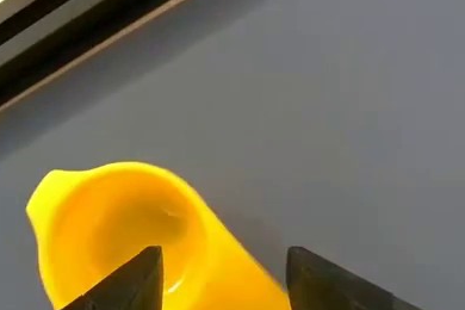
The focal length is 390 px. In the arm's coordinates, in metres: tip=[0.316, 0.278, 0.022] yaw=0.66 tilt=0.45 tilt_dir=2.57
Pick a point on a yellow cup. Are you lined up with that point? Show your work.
Yellow cup: at (109, 210)
Going straight down, the gripper lands at: (226, 262)
Offset right in the image ≈ -0.038 m
Offset up in the image ≈ 0.015 m
Image right, in the arm's axes = (cos(yaw), sin(yaw)) = (cos(0.66), sin(0.66)) = (0.790, 0.613)
Image up, in the arm's axes = (-sin(yaw), cos(yaw)) = (-0.613, 0.790)
Move = offset right × image right + offset up × image up = -0.038 × (0.790, 0.613) + 0.015 × (-0.613, 0.790) = (-0.039, -0.011) m
New position = tip + move = (0.316, 0.278) + (-0.039, -0.011) = (0.277, 0.267) m
Distance to move = √((-0.039)² + (-0.011)²) = 0.041 m
Lined up (within 0.02 m)? 0.041 ≥ 0.02, so no
